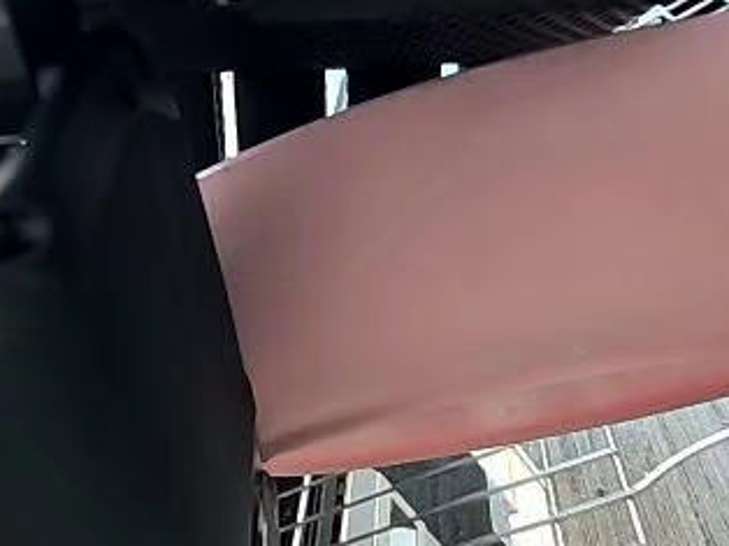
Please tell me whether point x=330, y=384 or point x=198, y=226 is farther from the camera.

As for point x=330, y=384 and point x=198, y=226, the farther away is point x=330, y=384.

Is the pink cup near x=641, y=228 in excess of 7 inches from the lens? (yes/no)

no

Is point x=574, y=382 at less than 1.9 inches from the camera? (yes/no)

no

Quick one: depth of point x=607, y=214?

From where the picture was taken, point x=607, y=214 is about 3.3 inches away.

